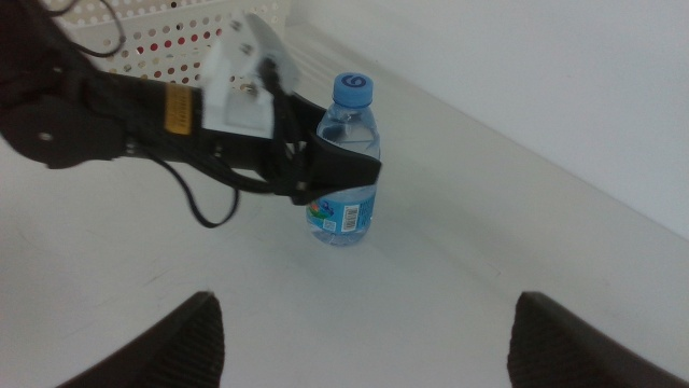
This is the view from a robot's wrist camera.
Prompt: Give the depth of the surface at (353, 350) relative to the camera. Reply in plain English.
Response: Estimated at 397 mm.

Prompt: Between the surface at (406, 52) and the surface at (565, 50), how far is it? Reply in plain English.
Response: Roughly 247 mm in a straight line.

Prompt: Please tell me the depth of the surface at (273, 323) as seen from the camera. Reply in plain English.
Response: 407 mm from the camera.

